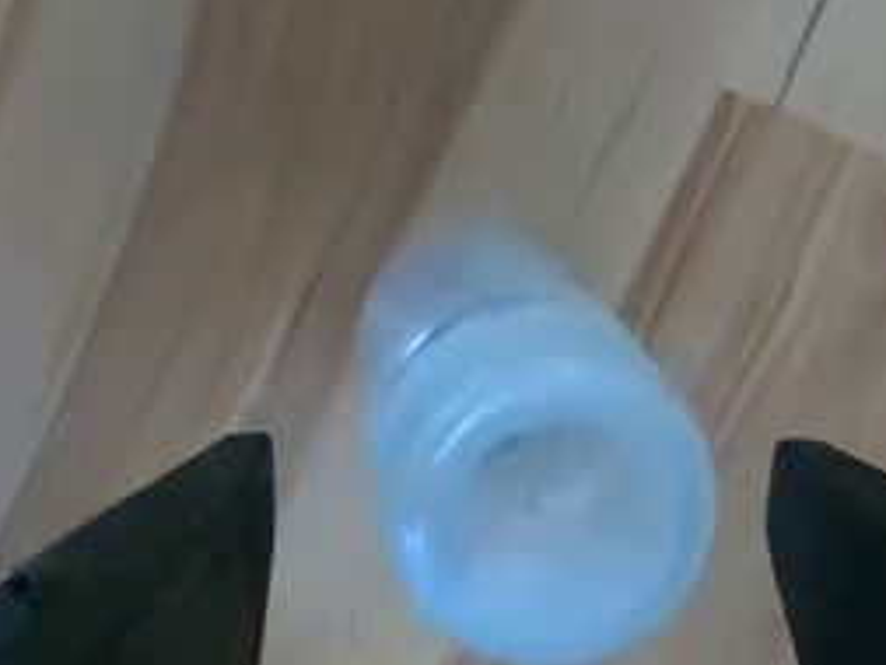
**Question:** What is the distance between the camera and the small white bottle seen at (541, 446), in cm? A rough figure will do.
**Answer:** That's 11 centimetres.

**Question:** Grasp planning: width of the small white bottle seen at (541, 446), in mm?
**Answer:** Something like 32 millimetres.

